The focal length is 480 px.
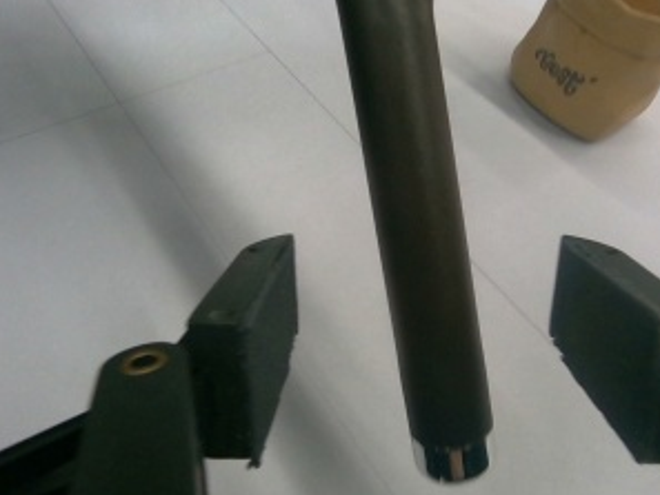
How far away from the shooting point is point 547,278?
21.7cm

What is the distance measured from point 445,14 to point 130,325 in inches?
11.20

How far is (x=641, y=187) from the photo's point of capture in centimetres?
24.9

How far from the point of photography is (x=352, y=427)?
0.181m

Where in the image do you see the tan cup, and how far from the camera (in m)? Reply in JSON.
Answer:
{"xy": [612, 49], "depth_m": 0.222}

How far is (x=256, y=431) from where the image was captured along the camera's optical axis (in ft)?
0.249

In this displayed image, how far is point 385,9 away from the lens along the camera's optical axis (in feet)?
0.235

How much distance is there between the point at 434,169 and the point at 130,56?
275mm

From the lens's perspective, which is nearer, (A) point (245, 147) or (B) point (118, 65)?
(A) point (245, 147)

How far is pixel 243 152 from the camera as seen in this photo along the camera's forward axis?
0.255 metres

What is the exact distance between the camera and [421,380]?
0.096m

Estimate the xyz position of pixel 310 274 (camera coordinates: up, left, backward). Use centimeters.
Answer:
(-1.2, 0.8, -21.7)

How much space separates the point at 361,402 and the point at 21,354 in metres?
0.131

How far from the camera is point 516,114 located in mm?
279

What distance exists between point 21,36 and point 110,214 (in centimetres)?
14.7

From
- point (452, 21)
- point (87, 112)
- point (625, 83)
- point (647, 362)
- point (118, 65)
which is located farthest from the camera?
point (452, 21)

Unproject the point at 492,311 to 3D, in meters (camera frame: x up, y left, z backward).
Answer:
(-0.029, -0.072, -0.208)

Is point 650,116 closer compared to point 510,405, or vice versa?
point 510,405
